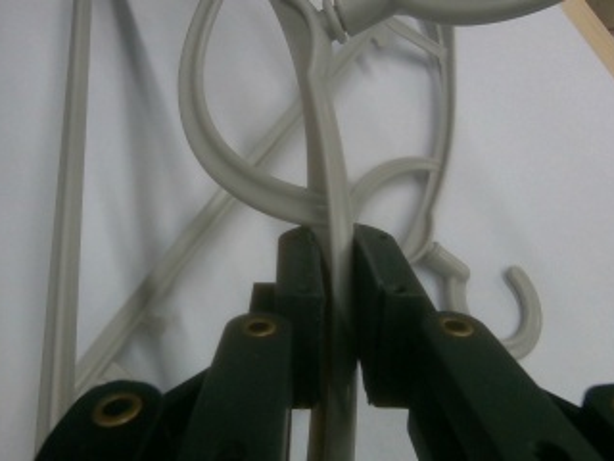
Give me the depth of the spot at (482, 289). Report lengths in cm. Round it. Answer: about 25 cm
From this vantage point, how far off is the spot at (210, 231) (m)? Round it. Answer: about 0.21 m
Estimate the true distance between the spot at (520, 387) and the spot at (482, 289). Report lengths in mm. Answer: about 205 mm
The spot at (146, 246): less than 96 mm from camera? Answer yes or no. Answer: no
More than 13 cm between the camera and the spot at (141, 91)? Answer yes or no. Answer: yes
